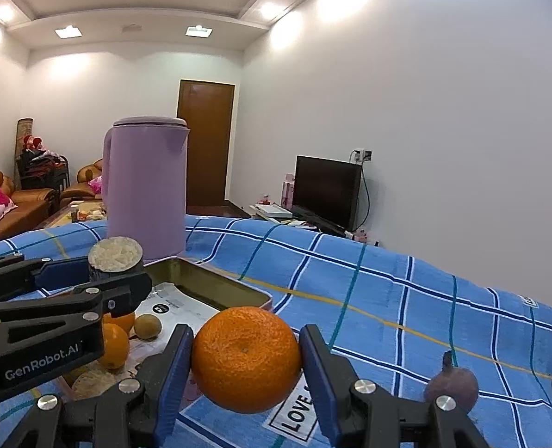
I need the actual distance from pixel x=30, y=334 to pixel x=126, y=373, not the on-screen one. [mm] roughly 149mm
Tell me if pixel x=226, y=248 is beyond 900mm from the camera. nope
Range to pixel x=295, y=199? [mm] roughly 2435mm
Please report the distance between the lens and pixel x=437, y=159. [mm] roughly 1348mm
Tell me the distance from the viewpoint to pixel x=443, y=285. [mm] roughly 357mm
